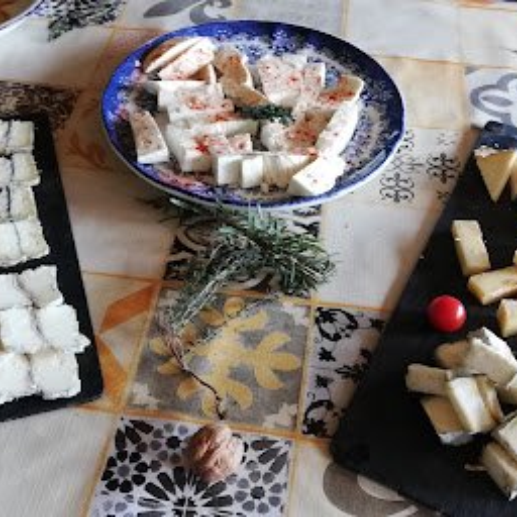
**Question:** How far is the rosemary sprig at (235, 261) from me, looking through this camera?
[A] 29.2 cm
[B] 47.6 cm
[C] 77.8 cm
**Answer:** [C]

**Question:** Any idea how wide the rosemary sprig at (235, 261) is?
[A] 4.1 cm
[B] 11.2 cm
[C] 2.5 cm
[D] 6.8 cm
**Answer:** [B]

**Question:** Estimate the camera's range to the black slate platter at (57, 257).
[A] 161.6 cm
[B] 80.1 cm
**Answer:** [B]

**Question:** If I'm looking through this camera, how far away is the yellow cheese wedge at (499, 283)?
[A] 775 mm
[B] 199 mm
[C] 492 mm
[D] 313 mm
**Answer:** [A]

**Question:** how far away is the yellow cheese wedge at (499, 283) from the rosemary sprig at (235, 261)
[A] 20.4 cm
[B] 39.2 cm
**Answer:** [A]

